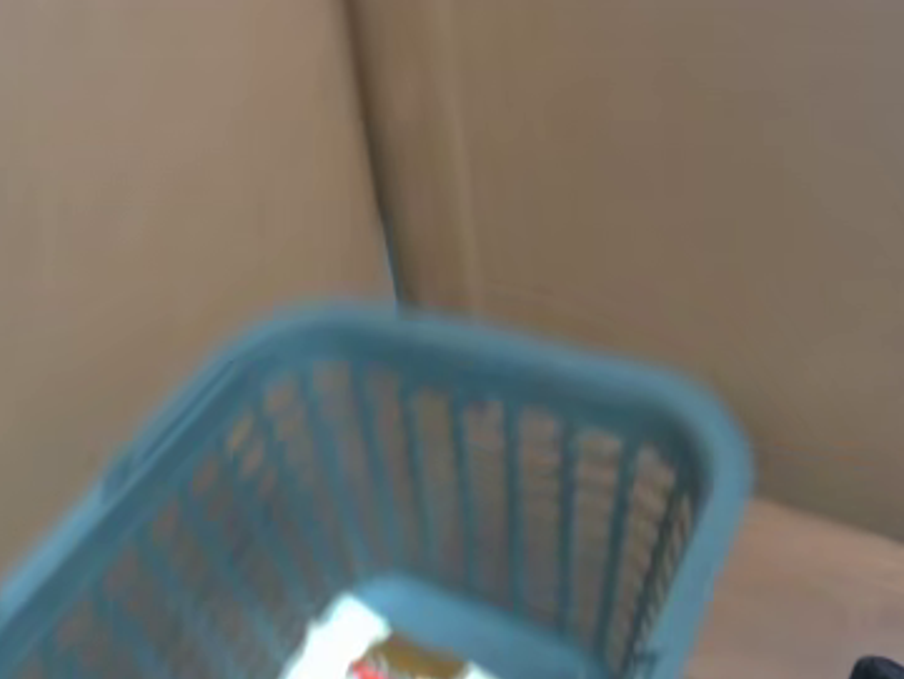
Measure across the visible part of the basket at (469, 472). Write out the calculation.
Physical span ≈ 31.9 cm
Opposite edges: (8, 581), (710, 584)
Span in pixels = sqrt((710 - 8)^2 + (584 - 581)^2) = 702 px
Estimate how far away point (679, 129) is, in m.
0.537
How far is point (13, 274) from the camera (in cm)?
48.9
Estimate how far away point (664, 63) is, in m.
0.515
